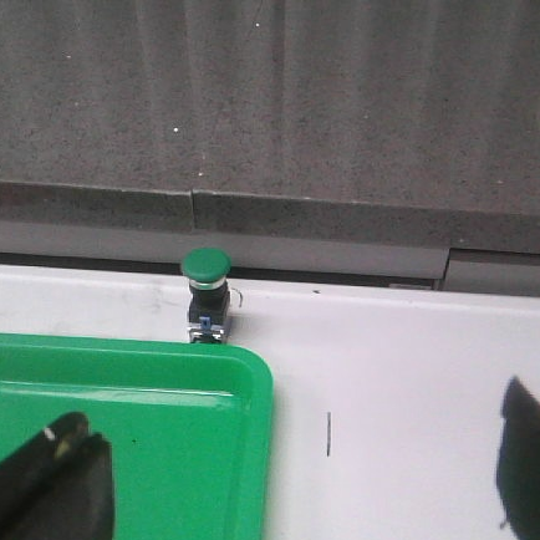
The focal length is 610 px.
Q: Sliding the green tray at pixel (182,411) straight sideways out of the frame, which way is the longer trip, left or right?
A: right
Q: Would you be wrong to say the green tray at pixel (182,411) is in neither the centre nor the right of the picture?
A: no
